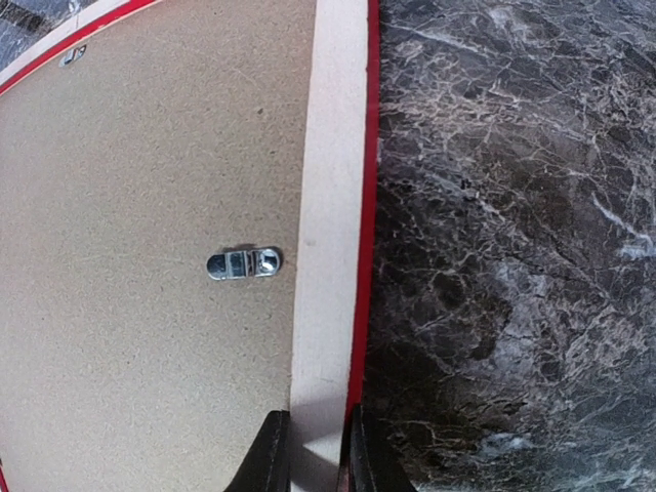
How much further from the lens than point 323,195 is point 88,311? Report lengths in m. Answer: 0.038 m
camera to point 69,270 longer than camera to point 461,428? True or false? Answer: True
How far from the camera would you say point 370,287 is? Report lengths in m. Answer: 0.102 m
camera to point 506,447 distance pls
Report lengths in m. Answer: 0.087 m
